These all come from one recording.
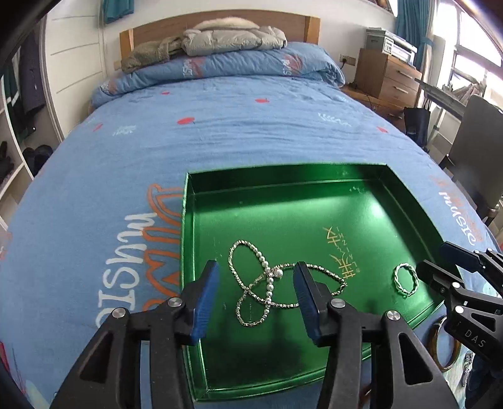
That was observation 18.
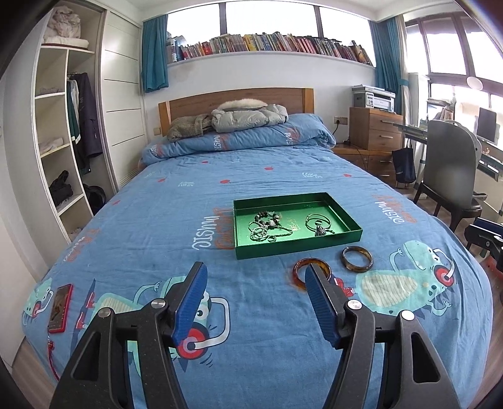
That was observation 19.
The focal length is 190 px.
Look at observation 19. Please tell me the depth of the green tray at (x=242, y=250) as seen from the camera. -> Around 0.391 m
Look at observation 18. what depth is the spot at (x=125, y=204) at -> Around 0.227 m
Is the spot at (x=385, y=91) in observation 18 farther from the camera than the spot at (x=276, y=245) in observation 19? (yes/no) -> Yes
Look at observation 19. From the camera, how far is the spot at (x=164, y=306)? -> Around 0.068 m
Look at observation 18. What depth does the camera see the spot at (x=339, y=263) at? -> Around 0.175 m
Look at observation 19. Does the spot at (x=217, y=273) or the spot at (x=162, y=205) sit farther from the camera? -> The spot at (x=162, y=205)
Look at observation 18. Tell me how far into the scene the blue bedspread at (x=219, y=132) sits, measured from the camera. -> Around 0.366 m
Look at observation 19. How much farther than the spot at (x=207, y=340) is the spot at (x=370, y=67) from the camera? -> Around 1.276 m
